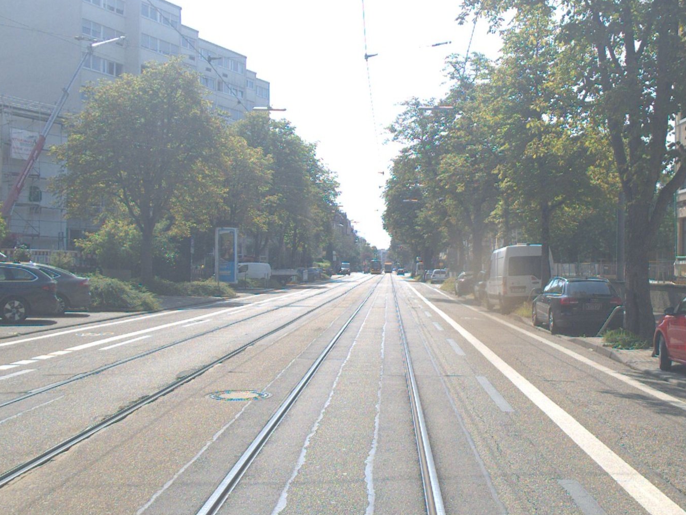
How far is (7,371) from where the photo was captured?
1235 centimetres

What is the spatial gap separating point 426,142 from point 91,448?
132 ft

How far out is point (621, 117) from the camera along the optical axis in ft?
53.3

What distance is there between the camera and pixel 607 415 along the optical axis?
28.3ft

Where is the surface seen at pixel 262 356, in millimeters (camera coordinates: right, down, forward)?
(-1364, 1601, 14139)

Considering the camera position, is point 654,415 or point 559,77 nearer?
point 654,415

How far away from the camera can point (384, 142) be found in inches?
1940

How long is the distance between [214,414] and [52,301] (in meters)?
14.6

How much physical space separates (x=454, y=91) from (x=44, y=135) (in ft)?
106

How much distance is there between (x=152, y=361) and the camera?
13.2 meters

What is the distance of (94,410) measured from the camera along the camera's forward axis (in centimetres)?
890

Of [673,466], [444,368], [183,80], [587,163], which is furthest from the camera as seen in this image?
[183,80]

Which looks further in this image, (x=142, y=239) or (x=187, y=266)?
(x=187, y=266)

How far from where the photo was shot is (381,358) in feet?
45.5

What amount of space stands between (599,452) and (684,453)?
2.35ft

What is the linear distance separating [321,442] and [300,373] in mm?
4885

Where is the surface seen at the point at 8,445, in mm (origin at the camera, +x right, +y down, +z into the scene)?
(-2811, 1514, 7142)

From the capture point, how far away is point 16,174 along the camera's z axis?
197 ft

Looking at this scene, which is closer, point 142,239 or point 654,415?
point 654,415

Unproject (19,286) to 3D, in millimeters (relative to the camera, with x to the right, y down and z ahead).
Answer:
(-8214, 706, 21575)

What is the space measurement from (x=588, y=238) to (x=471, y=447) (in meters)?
74.8

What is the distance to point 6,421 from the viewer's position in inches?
327

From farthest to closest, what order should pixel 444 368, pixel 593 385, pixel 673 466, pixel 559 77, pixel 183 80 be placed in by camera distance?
1. pixel 183 80
2. pixel 559 77
3. pixel 444 368
4. pixel 593 385
5. pixel 673 466
